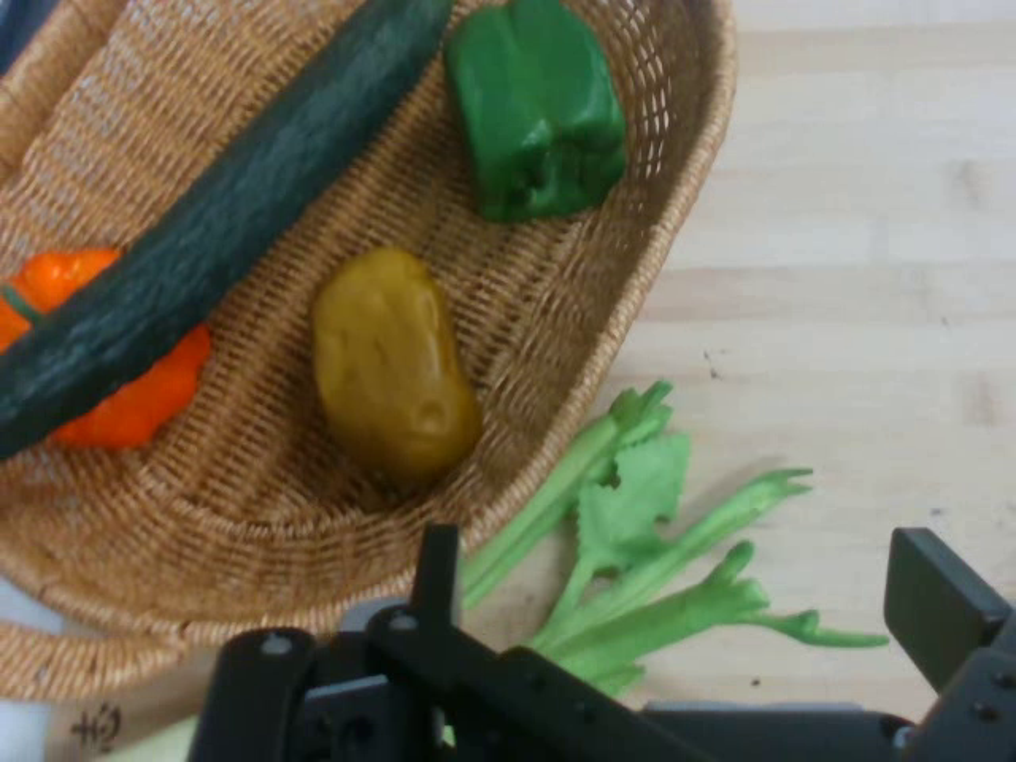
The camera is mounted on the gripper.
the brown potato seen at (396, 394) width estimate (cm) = 5.2
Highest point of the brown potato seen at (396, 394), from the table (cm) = 5.5
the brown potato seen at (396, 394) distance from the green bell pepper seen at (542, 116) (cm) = 11.7
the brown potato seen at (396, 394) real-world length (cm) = 8.9
